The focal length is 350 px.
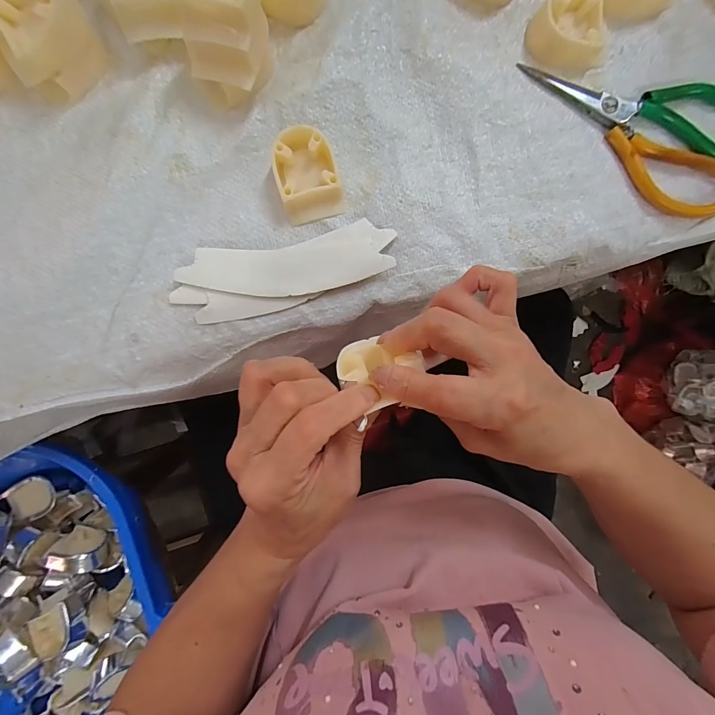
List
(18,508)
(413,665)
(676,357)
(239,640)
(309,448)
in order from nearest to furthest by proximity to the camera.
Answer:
(309,448)
(413,665)
(239,640)
(18,508)
(676,357)

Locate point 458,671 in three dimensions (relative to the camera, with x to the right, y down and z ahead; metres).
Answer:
(0.051, 0.157, 0.175)

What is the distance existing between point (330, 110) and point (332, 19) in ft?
0.235

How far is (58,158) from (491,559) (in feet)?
1.368

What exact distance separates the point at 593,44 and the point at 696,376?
87.8 cm

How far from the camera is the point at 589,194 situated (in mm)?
277

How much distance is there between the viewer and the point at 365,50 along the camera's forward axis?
0.885 feet

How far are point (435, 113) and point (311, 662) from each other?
0.374m

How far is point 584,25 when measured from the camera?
0.906 ft

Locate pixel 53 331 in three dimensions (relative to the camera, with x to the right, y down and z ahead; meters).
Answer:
(-0.215, -0.019, 0.247)

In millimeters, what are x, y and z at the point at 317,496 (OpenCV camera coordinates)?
(-20, 71, 177)

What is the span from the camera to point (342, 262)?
25.8 centimetres

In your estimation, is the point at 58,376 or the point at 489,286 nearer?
the point at 489,286

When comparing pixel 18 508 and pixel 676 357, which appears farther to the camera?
pixel 676 357

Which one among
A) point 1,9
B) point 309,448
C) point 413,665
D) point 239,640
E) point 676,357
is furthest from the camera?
point 676,357

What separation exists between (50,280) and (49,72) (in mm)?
145

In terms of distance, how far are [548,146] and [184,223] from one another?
28.7cm

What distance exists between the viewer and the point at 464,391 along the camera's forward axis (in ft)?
0.504

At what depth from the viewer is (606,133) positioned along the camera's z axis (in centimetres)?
27.6

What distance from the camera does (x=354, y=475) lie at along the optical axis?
188 mm

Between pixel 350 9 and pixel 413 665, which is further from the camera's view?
pixel 350 9

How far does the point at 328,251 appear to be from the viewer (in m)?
0.259

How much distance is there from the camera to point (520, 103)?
0.883 ft
